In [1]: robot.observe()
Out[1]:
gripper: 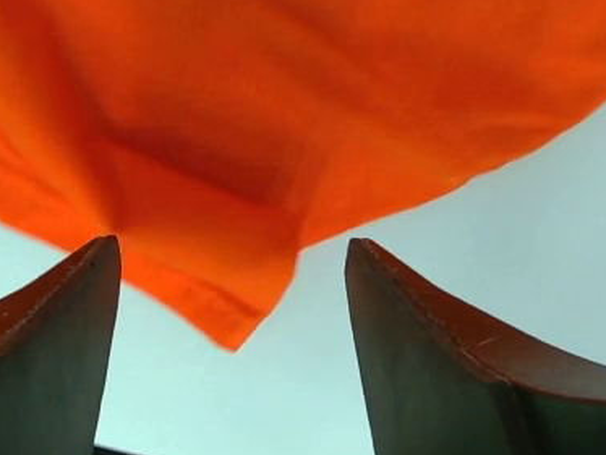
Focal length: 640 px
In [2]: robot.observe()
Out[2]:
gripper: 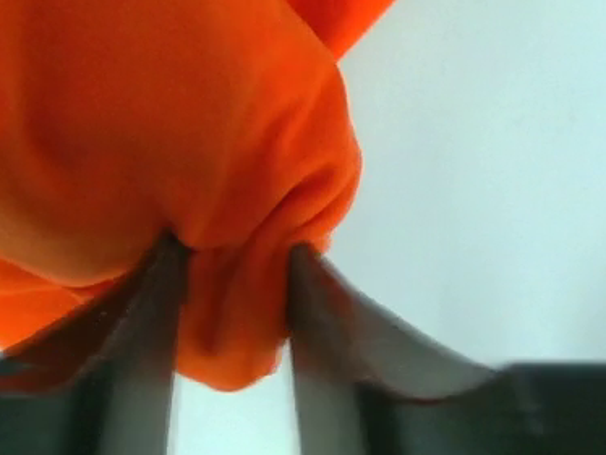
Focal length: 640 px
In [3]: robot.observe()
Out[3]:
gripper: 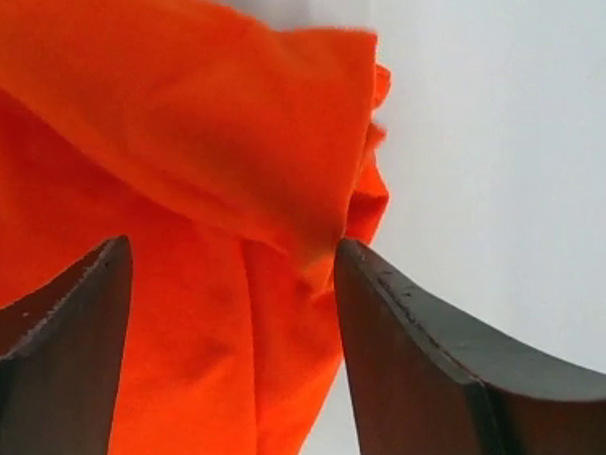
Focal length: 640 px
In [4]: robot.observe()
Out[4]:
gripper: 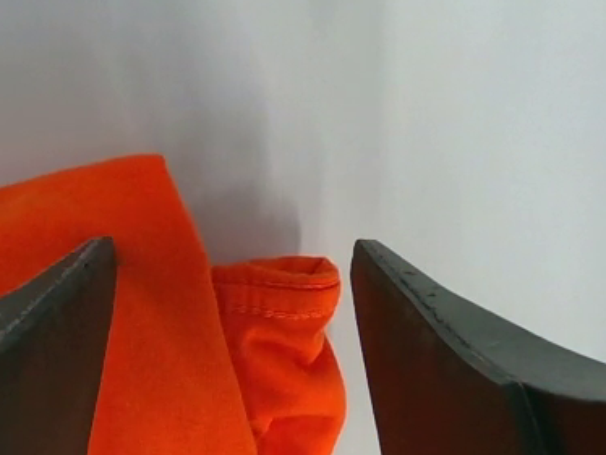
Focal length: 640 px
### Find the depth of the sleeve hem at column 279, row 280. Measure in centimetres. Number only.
17.1

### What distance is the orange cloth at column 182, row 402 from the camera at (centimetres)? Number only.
15.7

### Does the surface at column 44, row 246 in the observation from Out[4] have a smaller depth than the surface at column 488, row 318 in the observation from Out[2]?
yes

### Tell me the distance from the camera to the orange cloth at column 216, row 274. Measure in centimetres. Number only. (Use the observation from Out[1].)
19.9

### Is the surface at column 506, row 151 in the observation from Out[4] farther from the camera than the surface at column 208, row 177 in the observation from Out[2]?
yes

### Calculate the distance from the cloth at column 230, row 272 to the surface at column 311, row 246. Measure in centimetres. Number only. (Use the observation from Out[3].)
3.5

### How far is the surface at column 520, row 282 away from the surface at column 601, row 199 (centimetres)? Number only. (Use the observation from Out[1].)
3.7

